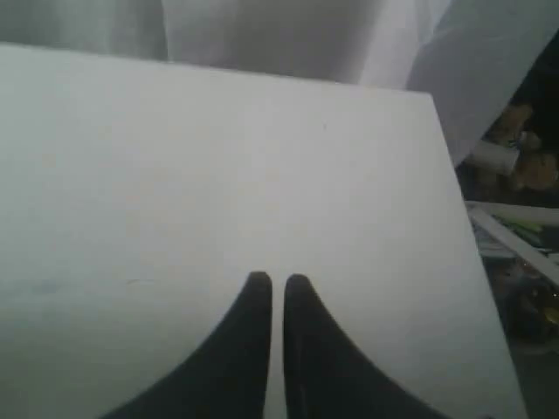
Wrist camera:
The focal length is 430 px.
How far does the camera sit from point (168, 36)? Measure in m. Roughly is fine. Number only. 0.50
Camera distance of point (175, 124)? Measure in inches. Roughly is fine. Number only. 16
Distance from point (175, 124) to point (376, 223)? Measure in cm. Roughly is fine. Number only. 20
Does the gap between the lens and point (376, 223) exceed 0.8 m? no
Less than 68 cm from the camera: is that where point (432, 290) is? yes
